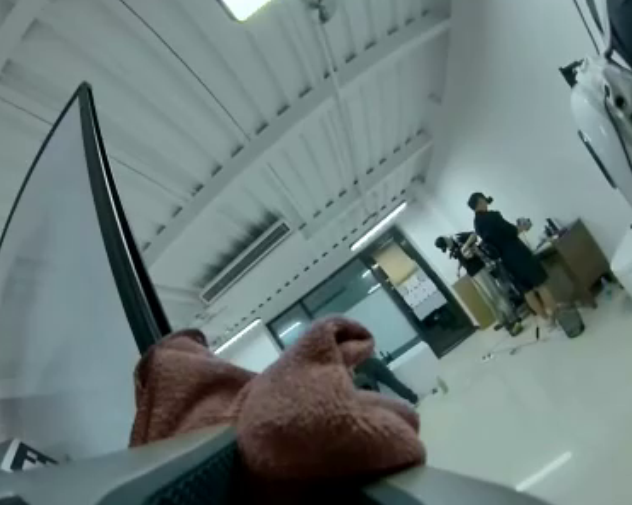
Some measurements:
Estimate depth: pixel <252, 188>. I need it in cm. 245.0
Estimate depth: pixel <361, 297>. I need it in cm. 479.1
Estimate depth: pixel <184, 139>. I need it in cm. 161.8
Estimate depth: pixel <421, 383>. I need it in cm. 315.7
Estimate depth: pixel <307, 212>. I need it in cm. 343.5
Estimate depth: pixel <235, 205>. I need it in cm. 247.7
